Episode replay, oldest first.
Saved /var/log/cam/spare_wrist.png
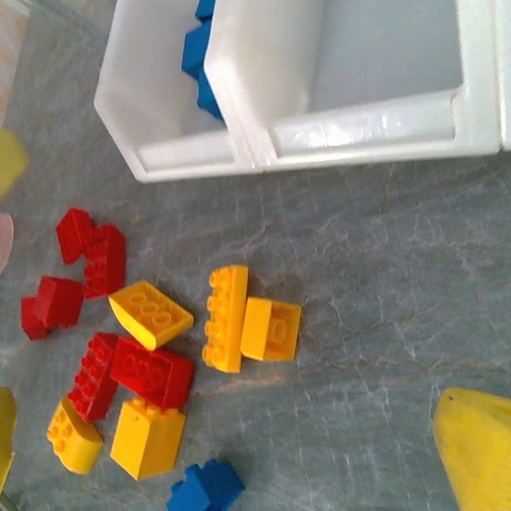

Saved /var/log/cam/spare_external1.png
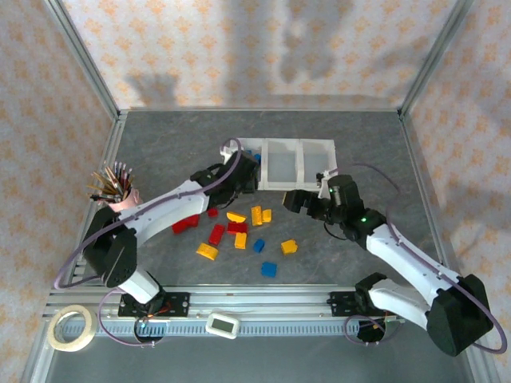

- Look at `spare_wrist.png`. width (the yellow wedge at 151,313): 1.5 in
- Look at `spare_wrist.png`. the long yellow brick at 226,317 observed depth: 10.0 in
